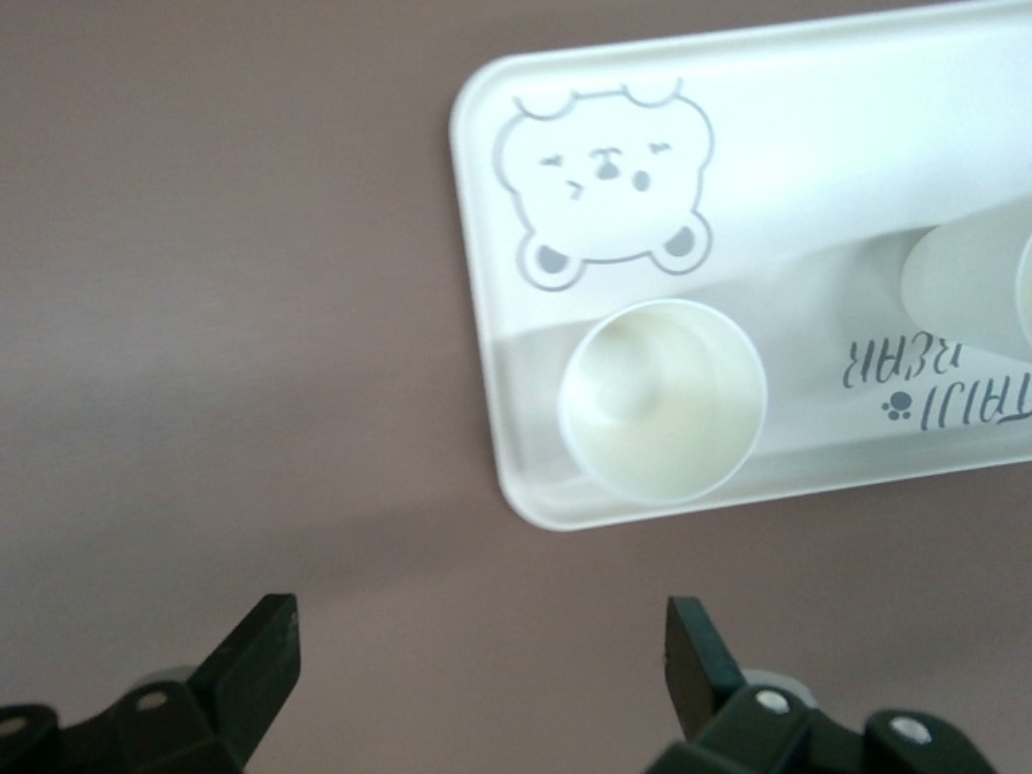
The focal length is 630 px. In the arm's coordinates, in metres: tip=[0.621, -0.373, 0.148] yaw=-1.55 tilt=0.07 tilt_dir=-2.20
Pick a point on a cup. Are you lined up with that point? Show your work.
Cup: at (665, 382)
Where the gripper would land: (483, 478)
Offset right in the picture ~ 0.092 m
Offset up in the picture ~ 0.047 m
Picture right, in the arm's axes = (cos(yaw), sin(yaw)) = (cos(-1.55), sin(-1.55)) = (0.021, -1.000)
Picture up, in the arm's axes = (-sin(yaw), cos(yaw)) = (1.000, 0.021)
Move = offset right * picture right + offset up * picture up = 0.092 * (0.021, -1.000) + 0.047 * (1.000, 0.021) = (0.049, -0.091) m
Goal = tip + move = (0.621, -0.373) + (0.049, -0.091) = (0.670, -0.464) m
Length of the move = sqrt(0.049**2 + (-0.091)**2) = 0.103 m
Lined up (within 0.02 m)? 0.103 >= 0.02, so no
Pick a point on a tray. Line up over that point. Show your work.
Tray: at (776, 162)
Where the gripper would land: (483, 478)
Offset right in the picture ~ 0.144 m
Offset up in the picture ~ 0.152 m
Picture right, in the arm's axes = (cos(yaw), sin(yaw)) = (cos(-1.55), sin(-1.55)) = (0.021, -1.000)
Picture up, in the arm's axes = (-sin(yaw), cos(yaw)) = (1.000, 0.021)
Move = offset right * picture right + offset up * picture up = 0.144 * (0.021, -1.000) + 0.152 * (1.000, 0.021) = (0.155, -0.141) m
Goal = tip + move = (0.621, -0.373) + (0.155, -0.141) = (0.776, -0.514) m
Length of the move = sqrt(0.155**2 + (-0.141)**2) = 0.210 m
Already lined up (within 0.02 m)? 0.210 >= 0.02, so no
